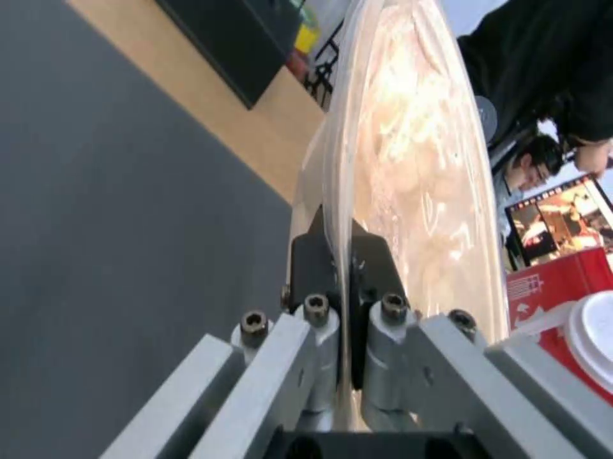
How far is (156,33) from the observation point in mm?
402

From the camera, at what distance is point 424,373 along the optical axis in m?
0.08

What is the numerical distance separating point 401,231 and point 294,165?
0.36m

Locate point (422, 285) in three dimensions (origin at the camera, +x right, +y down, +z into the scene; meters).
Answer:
(0.068, 0.024, 0.180)

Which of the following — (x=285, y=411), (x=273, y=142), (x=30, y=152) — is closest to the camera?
(x=285, y=411)

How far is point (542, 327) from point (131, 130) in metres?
0.48

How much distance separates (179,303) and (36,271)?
10.6 cm

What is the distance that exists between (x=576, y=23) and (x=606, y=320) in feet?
2.92

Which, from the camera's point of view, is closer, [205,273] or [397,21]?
[397,21]

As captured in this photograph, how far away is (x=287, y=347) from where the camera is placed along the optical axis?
78mm

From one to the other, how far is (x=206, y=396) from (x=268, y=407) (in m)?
0.02

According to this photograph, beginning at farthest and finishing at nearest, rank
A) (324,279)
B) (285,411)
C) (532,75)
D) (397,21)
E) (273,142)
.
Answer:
(532,75) > (273,142) > (397,21) > (324,279) > (285,411)

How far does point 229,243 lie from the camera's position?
357mm

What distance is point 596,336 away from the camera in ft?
0.96

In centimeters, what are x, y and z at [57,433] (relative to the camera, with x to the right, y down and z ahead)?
(-16.0, 9.8, 19.9)

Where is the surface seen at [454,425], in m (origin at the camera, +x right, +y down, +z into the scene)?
(0.035, 0.034, 0.071)

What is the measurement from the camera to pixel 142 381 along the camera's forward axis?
24.4 centimetres

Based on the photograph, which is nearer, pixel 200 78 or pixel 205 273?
pixel 205 273

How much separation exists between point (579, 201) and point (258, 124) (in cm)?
165.1

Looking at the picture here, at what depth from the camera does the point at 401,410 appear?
9.6cm

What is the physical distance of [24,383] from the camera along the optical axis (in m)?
0.20

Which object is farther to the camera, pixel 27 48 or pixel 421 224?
pixel 27 48

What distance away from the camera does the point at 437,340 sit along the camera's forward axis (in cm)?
7.8
